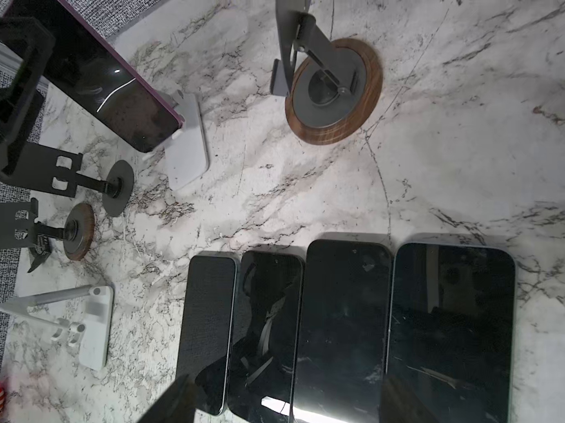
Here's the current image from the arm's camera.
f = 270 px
Reaching the purple phone means the fingers travel 18.4 centimeters to the left, 10.3 centimeters up and 24.0 centimeters forward.
From the fingertips, the distance to the white stand at (81, 335) comes to 38.1 centimeters.
